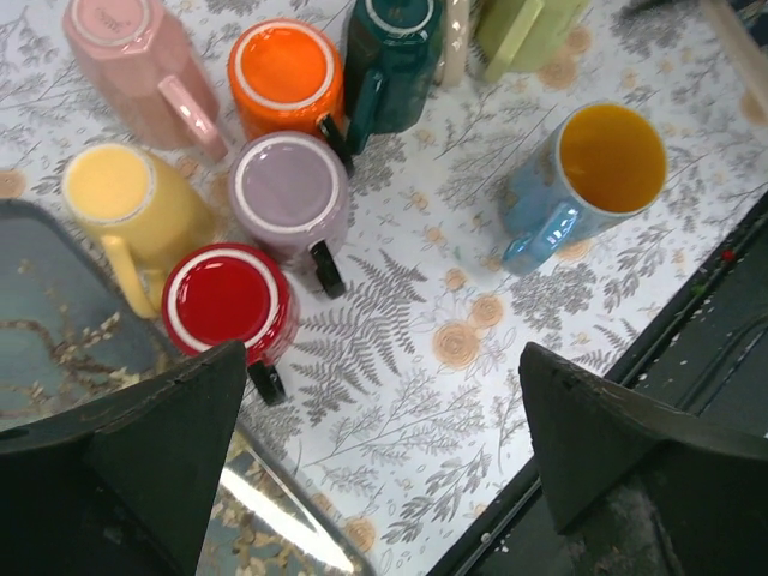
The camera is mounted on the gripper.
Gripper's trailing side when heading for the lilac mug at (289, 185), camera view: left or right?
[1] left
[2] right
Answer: 2
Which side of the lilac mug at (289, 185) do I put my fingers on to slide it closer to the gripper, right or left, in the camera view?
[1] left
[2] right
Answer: 1
